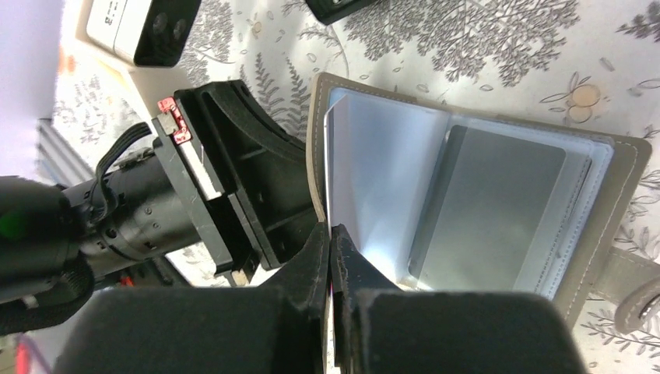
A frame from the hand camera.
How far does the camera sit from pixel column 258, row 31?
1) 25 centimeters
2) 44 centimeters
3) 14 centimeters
1
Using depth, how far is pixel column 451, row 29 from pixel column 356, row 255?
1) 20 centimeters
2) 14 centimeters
2
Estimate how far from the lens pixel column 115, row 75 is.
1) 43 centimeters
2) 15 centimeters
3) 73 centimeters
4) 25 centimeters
2
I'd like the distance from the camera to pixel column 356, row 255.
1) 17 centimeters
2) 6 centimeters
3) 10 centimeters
3
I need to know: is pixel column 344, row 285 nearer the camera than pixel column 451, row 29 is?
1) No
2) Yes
2
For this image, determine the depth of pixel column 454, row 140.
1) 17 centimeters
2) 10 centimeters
1
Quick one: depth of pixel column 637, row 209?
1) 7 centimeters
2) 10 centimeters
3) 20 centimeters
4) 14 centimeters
4
